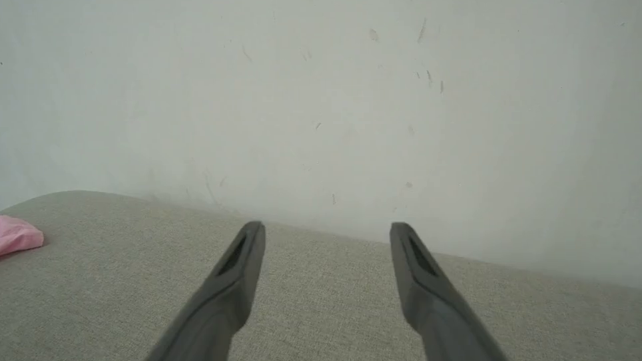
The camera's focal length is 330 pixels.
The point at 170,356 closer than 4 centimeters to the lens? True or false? False
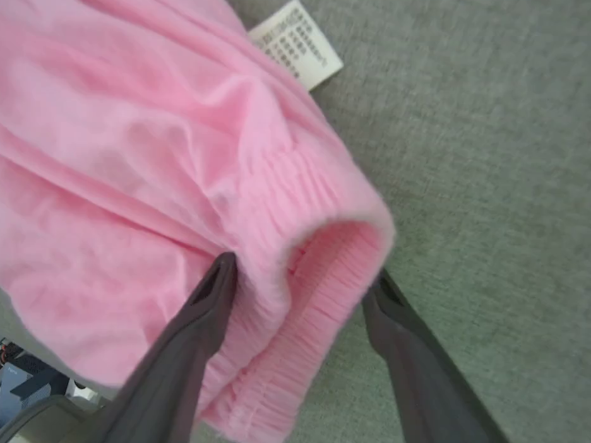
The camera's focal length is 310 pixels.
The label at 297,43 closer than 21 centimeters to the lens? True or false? True
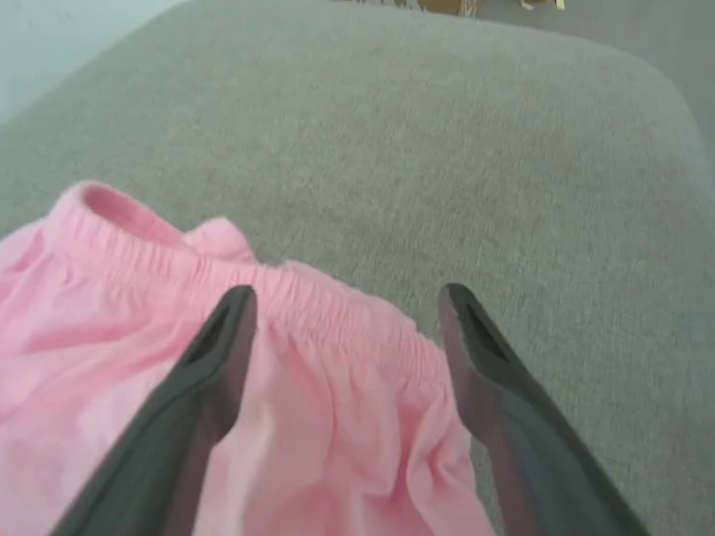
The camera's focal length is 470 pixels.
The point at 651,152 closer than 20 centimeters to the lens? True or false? False
